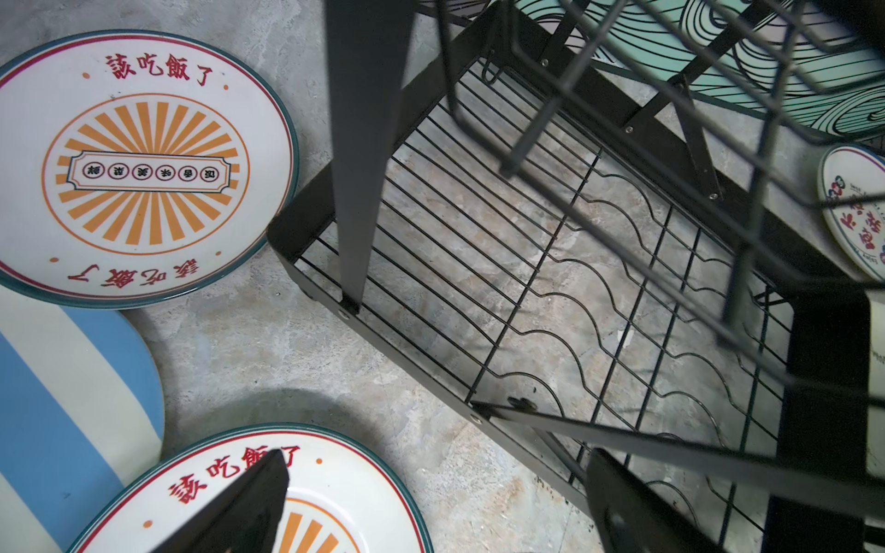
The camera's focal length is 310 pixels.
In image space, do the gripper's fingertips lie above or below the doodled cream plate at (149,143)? below
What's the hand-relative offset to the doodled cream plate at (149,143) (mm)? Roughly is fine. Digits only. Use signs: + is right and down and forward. -211, -72, 191
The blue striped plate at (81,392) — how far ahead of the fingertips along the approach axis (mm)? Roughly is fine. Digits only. 80
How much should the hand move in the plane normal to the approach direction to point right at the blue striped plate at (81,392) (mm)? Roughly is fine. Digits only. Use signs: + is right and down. -212, 50
